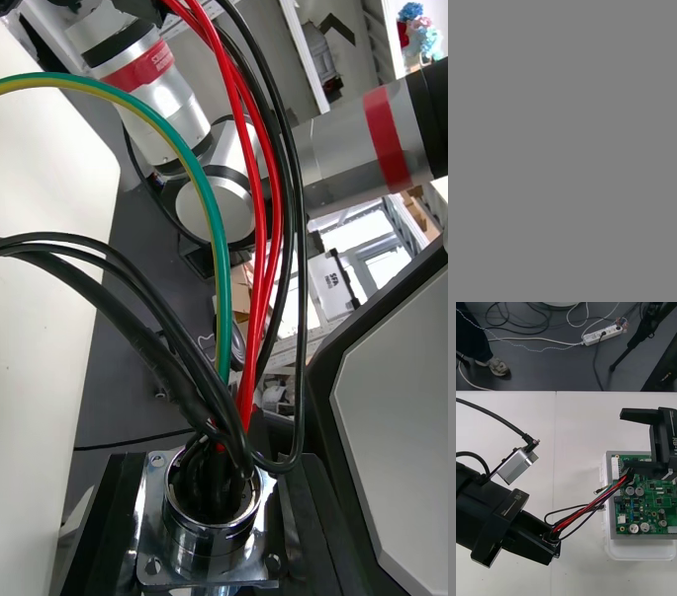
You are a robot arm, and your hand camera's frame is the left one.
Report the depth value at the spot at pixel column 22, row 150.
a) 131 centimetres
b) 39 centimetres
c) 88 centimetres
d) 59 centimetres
d) 59 centimetres
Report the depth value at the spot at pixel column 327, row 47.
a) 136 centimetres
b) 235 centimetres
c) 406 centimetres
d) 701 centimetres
b) 235 centimetres
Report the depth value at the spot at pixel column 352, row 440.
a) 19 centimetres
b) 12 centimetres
a) 19 centimetres
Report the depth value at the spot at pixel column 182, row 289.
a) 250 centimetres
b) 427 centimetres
a) 250 centimetres
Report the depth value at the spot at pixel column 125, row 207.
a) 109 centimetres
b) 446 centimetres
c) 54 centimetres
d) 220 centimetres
d) 220 centimetres
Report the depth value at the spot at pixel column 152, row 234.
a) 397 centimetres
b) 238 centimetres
b) 238 centimetres
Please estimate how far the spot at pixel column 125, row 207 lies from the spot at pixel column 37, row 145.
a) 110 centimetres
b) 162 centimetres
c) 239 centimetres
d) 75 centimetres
b) 162 centimetres
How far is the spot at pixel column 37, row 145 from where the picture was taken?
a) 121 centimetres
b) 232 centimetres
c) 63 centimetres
c) 63 centimetres
